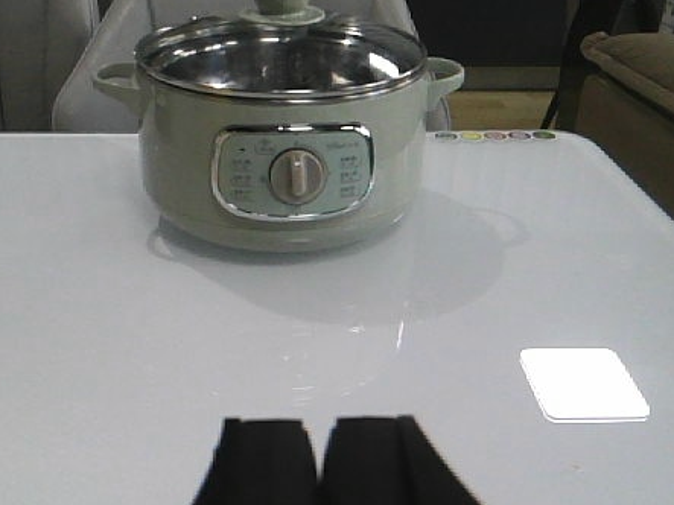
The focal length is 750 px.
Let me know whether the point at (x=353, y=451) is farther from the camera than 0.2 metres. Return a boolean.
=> False
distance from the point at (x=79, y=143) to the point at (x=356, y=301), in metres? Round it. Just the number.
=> 0.42
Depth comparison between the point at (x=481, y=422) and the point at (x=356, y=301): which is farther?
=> point at (x=356, y=301)
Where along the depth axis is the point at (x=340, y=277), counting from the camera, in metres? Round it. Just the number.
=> 0.59
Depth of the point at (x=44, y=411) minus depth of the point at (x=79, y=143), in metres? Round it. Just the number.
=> -0.37
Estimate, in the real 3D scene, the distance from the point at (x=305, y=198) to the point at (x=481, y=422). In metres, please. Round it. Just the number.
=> 0.20
